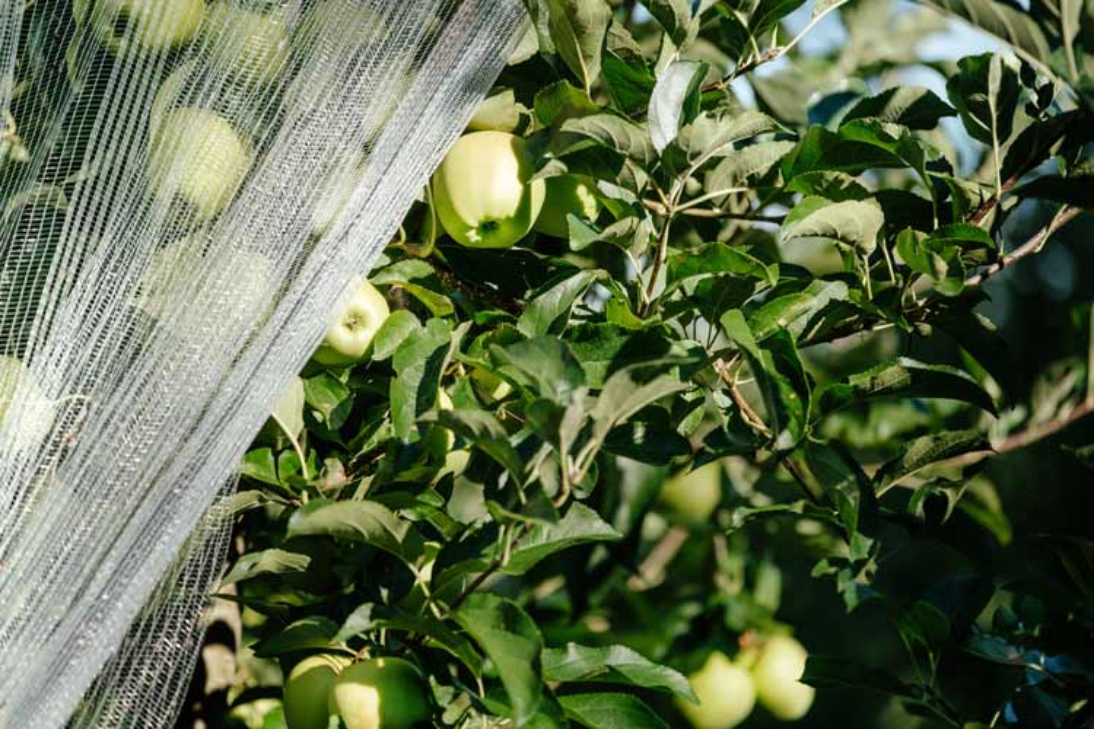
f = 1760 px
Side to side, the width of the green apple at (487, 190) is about 71 mm.
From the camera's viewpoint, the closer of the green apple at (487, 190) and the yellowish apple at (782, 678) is the green apple.
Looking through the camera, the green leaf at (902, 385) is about 1105 mm away.
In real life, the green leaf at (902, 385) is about 103 mm long.
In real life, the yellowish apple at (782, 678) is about 72 mm long.
